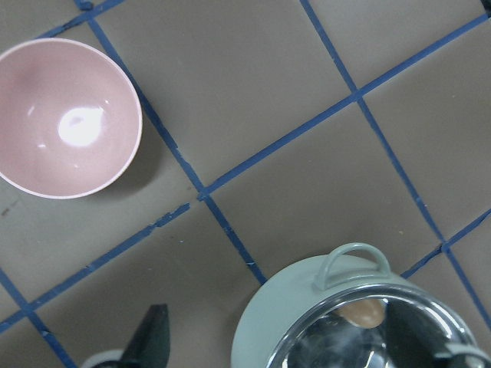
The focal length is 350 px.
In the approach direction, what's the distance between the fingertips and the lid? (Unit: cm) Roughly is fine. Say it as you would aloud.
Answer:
Twenty-five centimetres
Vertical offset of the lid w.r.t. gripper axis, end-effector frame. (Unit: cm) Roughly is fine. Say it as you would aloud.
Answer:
Fourteen centimetres down
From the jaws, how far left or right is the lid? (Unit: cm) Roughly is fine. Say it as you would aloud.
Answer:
Fourteen centimetres to the right
